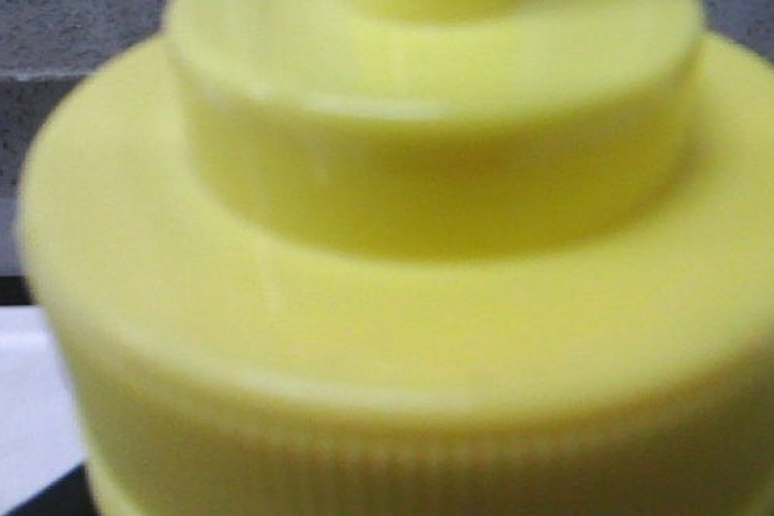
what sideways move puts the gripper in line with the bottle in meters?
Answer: 0.003 left
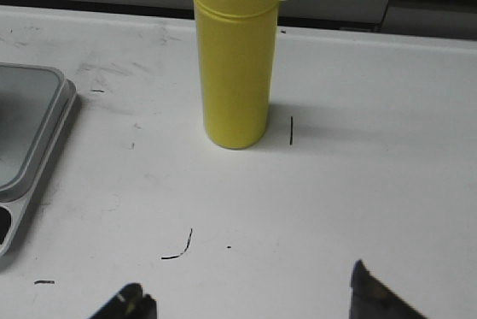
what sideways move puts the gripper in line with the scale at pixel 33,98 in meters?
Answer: 0.197 left
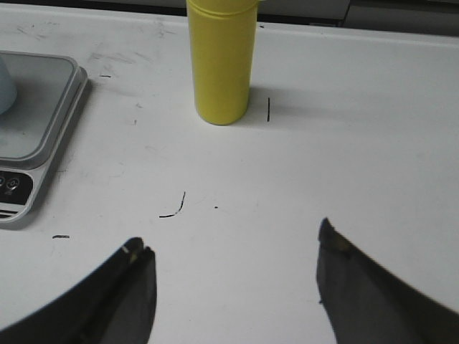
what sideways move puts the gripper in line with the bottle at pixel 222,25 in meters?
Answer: 0.008 left
